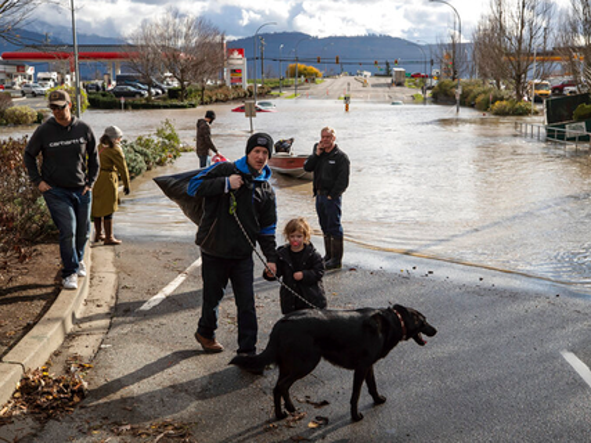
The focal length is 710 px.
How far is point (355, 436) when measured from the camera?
4435 mm

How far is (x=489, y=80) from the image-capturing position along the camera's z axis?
261 feet

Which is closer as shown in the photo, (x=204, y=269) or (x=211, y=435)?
(x=211, y=435)

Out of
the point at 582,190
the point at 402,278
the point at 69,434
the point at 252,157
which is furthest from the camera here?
the point at 582,190

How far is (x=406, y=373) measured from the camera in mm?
5522

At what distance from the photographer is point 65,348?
5.90 meters

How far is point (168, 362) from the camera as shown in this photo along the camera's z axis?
5.71m

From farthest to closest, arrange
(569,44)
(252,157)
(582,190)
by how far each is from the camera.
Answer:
(569,44)
(582,190)
(252,157)

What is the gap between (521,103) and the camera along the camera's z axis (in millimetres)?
52699

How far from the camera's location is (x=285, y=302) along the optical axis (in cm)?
589

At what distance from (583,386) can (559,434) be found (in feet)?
2.95

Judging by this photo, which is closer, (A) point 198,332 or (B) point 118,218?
(A) point 198,332

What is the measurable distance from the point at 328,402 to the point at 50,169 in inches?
151

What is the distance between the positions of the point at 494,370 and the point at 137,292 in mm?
3952

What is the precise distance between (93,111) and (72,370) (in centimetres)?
5578

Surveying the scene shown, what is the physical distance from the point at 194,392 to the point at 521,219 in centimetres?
953

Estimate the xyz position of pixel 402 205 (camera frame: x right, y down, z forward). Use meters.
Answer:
(2.28, -0.34, 15.16)

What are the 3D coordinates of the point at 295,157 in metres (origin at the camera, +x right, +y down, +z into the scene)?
(0.00, -1.71, 18.83)

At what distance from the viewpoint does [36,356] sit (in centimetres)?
533

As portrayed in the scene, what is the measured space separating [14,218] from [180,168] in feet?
42.8

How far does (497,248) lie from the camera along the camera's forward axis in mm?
10683

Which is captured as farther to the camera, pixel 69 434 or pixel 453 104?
pixel 453 104

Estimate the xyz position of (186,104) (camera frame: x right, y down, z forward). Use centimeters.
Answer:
(-966, -1033, 6272)
